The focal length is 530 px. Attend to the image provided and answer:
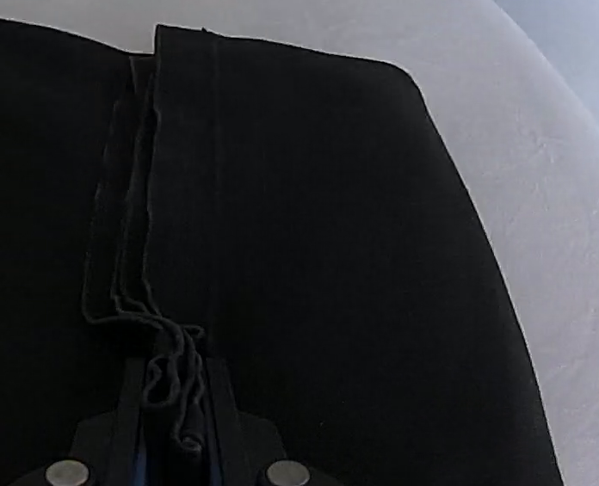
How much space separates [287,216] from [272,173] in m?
0.018

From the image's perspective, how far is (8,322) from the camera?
0.109 metres

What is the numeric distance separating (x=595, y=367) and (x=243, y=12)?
260 millimetres

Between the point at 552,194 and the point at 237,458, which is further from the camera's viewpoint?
the point at 552,194

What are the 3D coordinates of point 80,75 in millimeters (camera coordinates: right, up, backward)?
(-79, 63, -177)

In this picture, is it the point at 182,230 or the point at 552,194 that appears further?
the point at 552,194

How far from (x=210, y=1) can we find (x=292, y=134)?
15.9cm

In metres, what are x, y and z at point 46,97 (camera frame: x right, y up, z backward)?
(-0.085, 0.051, -0.163)

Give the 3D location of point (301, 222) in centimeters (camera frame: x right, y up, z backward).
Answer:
(0.1, 0.6, -15.7)

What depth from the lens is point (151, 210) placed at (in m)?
0.140

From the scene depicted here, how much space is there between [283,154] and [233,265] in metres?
0.053

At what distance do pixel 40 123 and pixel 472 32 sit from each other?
0.334 m

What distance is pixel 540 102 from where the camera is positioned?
1.057 ft

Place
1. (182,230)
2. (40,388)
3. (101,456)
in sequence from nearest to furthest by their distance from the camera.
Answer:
(101,456) < (40,388) < (182,230)

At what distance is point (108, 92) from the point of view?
0.572 ft

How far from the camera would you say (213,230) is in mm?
144

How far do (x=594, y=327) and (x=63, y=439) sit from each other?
199mm

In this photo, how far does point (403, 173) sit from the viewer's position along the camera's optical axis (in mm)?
194

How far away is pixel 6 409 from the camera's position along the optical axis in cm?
9.6

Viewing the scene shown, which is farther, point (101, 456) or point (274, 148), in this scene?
point (274, 148)

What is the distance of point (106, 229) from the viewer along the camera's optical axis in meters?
0.136

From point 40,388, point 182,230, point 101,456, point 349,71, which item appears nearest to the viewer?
point 101,456

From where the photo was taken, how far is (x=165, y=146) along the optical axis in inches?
6.26
